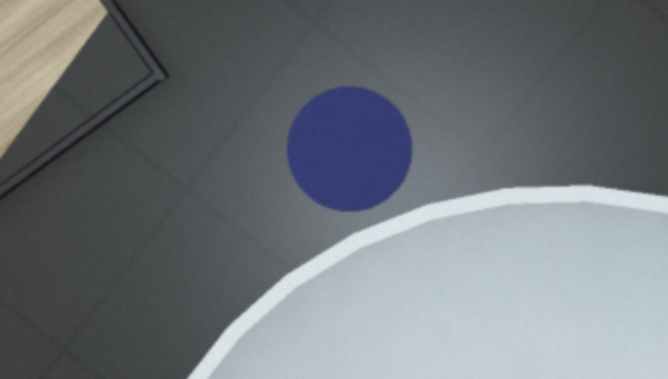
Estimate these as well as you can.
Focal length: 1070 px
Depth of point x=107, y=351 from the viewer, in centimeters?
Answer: Approximately 29 cm
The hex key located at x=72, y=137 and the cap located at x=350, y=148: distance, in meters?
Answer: Approximately 0.08 m
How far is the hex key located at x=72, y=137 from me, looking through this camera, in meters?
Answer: Approximately 0.28 m
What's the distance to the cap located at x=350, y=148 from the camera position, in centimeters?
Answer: Approximately 25 cm
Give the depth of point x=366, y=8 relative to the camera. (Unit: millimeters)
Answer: Approximately 277 mm
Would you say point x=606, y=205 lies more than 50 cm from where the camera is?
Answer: Nope
